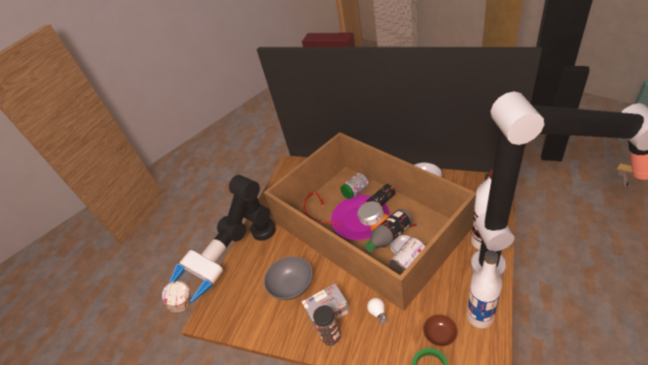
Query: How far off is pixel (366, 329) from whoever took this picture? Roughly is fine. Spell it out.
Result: one hundred nineteen centimetres
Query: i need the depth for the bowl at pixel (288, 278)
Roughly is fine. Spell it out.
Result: one hundred thirty-seven centimetres
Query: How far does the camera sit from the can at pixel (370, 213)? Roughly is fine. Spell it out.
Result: one hundred thirty-three centimetres
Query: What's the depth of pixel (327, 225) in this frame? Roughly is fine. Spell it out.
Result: one hundred fifty centimetres
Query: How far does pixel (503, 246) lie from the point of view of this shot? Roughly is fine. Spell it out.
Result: one hundred eleven centimetres
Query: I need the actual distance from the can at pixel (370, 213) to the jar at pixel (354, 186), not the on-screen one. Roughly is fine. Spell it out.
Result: twenty-one centimetres
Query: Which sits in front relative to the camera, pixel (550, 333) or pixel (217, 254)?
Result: pixel (217, 254)
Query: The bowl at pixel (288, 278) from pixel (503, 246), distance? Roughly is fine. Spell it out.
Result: sixty-nine centimetres
